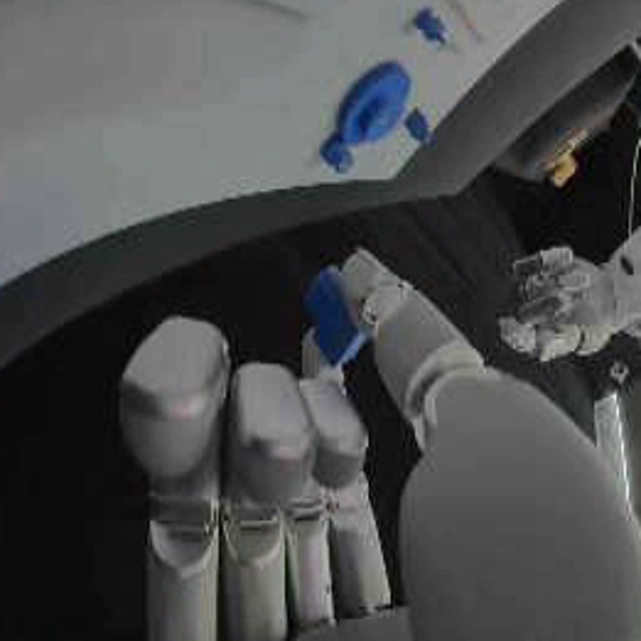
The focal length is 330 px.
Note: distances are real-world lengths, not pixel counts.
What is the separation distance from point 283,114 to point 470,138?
38.3 cm

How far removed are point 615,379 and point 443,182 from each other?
279.1cm

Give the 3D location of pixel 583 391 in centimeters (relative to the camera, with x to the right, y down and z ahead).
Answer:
(215.5, 36.9, 214.6)

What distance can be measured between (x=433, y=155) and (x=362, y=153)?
0.194m

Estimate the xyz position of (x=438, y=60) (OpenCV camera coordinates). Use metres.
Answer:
(0.084, -0.173, 0.236)

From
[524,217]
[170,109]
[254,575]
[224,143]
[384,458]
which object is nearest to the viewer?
[254,575]

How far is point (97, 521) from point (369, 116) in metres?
0.538

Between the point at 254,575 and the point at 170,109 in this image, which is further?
the point at 170,109

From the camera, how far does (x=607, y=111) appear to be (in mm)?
929

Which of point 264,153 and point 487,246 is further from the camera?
point 487,246

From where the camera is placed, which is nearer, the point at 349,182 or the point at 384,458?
the point at 349,182

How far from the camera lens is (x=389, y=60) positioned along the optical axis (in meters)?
0.209

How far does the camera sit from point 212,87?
0.148 m

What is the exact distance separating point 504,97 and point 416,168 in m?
0.149

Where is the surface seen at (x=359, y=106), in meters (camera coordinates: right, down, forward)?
(0.022, -0.118, 0.216)

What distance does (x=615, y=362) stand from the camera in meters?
2.091

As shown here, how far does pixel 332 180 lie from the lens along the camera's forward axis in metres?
0.306

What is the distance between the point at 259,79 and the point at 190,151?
4.5 cm

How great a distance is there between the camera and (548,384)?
5.272ft

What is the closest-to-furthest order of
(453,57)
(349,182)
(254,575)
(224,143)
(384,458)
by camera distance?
(254,575) < (224,143) < (453,57) < (349,182) < (384,458)

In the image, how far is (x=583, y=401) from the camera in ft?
6.757

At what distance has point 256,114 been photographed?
18.2cm

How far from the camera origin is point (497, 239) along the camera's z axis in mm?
1991
